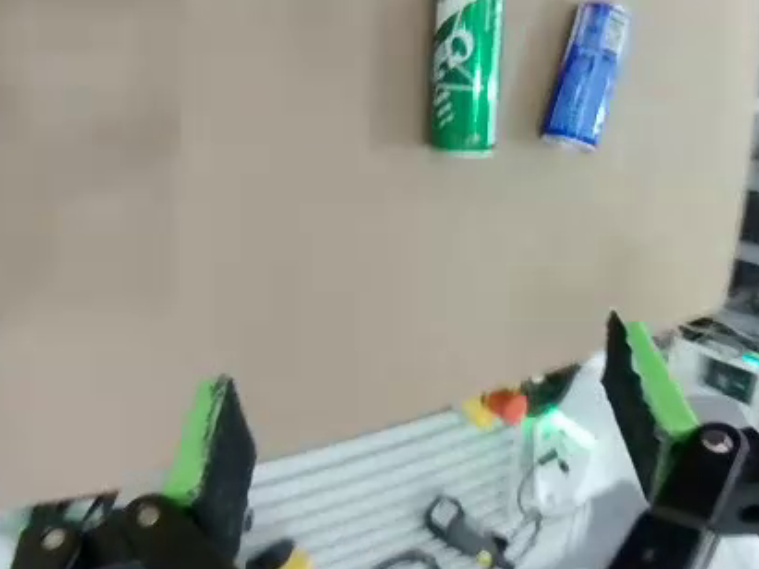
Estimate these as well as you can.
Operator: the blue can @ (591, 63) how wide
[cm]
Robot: 5.1 cm
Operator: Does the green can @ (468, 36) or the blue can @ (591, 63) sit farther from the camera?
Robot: the blue can
